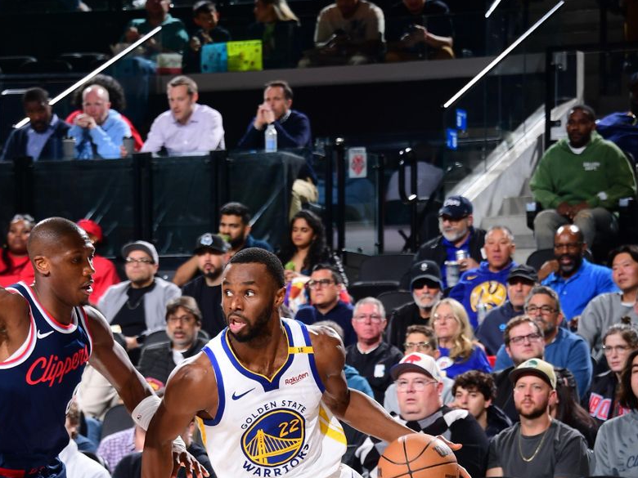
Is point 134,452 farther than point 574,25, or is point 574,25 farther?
point 574,25

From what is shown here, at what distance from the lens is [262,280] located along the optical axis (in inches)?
210

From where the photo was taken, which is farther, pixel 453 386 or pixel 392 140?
pixel 392 140

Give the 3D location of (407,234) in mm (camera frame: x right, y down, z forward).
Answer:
(935, -43, 13594)

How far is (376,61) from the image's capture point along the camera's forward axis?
16502mm

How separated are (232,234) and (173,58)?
5.77 meters

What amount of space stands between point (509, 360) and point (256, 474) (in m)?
4.06

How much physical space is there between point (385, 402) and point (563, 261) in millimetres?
2323

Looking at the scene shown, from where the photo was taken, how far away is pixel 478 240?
11258 mm

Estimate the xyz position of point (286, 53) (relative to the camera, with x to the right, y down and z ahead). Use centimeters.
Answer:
(-42, -239, 1664)

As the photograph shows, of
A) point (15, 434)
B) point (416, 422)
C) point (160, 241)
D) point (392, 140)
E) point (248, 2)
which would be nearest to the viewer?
point (15, 434)

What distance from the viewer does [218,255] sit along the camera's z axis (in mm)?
10867

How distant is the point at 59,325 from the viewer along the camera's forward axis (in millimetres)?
5492

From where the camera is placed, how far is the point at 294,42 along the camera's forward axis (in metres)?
16.6

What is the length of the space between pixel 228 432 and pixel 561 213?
7082 millimetres

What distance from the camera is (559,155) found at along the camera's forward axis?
39.9 ft

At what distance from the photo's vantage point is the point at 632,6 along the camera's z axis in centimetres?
1467

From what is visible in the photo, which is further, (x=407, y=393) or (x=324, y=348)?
(x=407, y=393)

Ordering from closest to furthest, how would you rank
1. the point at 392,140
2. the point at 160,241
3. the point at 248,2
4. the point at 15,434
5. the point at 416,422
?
1. the point at 15,434
2. the point at 416,422
3. the point at 160,241
4. the point at 392,140
5. the point at 248,2

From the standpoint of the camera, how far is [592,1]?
51.0 ft

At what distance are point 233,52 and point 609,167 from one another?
6.61 meters

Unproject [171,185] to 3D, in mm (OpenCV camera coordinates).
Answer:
(-1440, -527, 12586)

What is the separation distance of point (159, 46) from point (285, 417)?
11.6 metres
